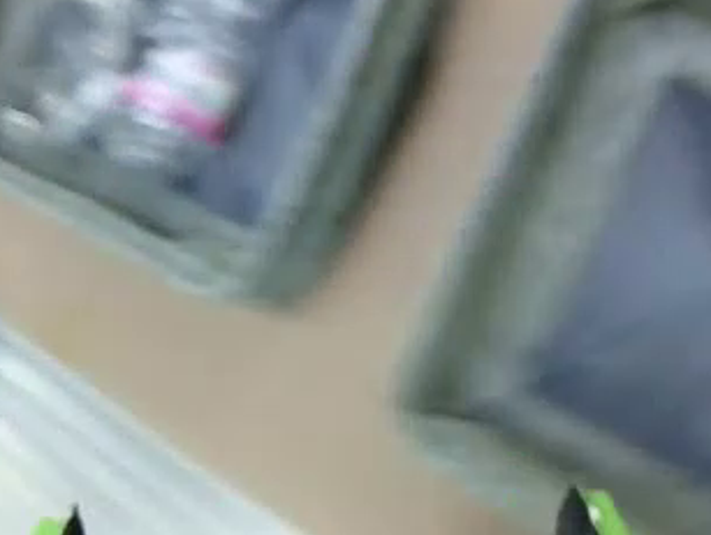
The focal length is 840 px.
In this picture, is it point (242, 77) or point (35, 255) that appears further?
point (35, 255)

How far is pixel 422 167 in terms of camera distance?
0.422 metres

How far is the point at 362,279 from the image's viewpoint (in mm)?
431

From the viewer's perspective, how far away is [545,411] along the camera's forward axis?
38.7 centimetres

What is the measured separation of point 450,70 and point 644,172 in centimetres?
11.0

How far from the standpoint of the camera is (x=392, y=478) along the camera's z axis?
0.420 m

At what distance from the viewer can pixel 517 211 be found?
1.201ft

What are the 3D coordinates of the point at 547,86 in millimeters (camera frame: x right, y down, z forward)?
(77, -72, 329)

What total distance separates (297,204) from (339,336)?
0.089 meters

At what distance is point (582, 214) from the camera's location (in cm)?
38.3

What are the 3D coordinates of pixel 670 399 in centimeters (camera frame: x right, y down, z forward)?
(14.5, 5.9, 36.9)

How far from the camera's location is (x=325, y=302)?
1.435ft

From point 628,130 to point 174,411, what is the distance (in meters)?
0.285

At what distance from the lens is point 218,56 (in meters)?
0.422

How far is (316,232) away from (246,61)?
0.110 metres

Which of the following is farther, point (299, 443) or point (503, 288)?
point (299, 443)

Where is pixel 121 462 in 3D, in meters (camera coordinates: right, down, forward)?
(-0.187, 0.156, 0.652)

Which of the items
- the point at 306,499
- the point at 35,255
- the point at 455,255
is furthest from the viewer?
the point at 35,255

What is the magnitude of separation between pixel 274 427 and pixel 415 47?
8.22 inches

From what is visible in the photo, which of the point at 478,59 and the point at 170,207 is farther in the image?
the point at 170,207

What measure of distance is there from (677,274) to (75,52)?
342 millimetres

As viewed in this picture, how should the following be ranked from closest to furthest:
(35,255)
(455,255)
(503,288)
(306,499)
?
(455,255), (503,288), (306,499), (35,255)

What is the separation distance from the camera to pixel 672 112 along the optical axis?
0.369 metres
